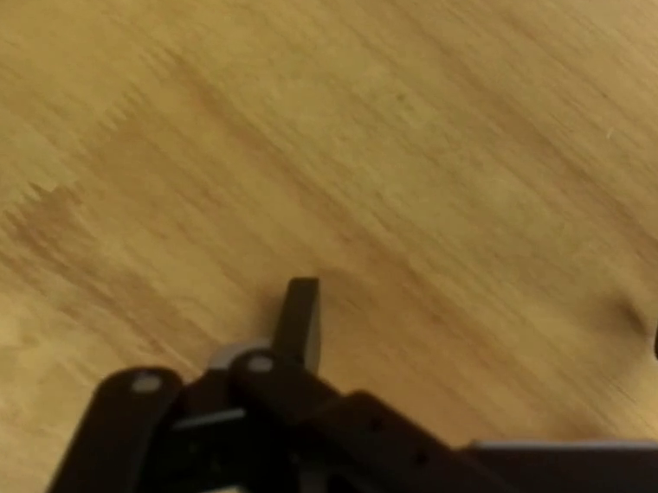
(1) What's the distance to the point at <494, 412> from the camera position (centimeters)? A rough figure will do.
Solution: That's 16 centimeters.
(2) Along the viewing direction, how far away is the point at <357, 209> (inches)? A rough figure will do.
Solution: Depth: 6 inches.
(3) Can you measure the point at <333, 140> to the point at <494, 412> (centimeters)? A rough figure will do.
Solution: It's about 8 centimeters.
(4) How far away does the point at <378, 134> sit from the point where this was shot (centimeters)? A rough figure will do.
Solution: 16 centimeters or so.
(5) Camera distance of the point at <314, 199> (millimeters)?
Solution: The depth is 165 millimeters.
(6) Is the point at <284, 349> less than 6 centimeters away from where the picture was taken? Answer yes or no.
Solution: No
